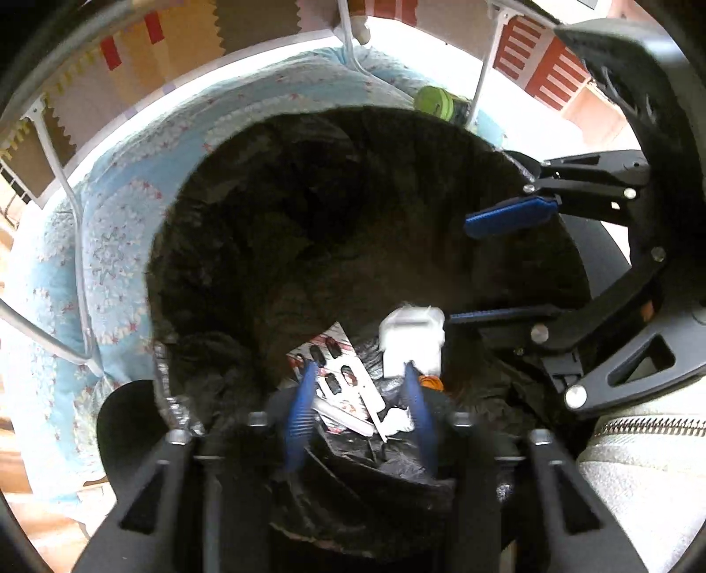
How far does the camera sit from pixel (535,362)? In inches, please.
3.2 in

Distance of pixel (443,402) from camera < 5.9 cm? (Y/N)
N

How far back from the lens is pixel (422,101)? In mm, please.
345 mm

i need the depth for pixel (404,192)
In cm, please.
19.3 cm

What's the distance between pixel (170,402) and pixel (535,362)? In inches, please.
5.3 in

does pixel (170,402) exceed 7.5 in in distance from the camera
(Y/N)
N

